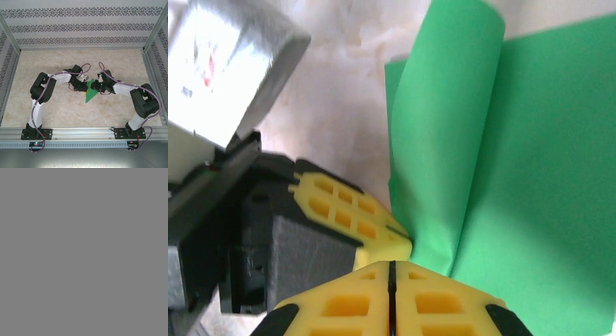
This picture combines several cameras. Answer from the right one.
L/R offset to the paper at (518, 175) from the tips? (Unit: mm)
Around 47 millimeters to the right.
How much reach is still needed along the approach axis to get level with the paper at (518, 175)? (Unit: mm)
24 millimeters forward.
